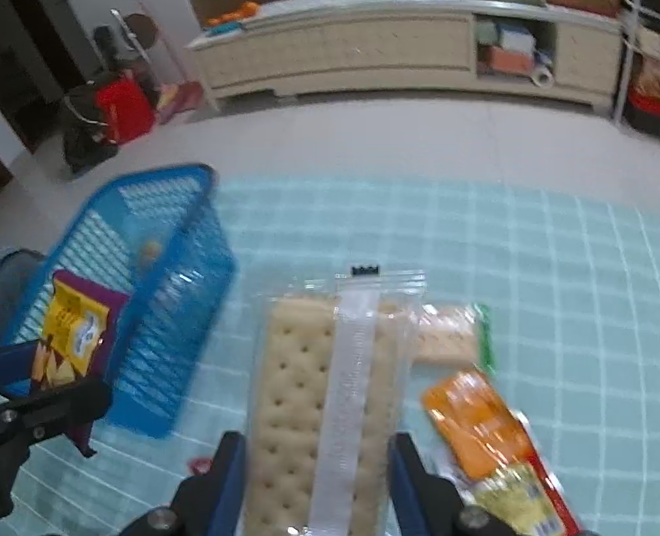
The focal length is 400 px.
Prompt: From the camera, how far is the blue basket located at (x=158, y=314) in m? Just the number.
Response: 0.28

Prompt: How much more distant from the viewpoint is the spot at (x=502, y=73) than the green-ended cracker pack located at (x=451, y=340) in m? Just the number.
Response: 1.02

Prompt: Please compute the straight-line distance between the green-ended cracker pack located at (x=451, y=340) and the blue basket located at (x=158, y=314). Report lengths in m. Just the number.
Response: 0.24

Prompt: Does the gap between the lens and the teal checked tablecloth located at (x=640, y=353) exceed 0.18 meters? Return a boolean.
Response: True

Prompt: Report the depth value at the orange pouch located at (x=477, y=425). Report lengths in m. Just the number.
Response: 0.27

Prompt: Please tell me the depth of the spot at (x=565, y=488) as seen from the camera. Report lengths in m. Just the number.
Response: 0.23

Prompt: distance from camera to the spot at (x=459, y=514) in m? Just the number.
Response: 0.07

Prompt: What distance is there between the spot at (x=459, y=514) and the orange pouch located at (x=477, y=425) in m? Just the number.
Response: 0.23

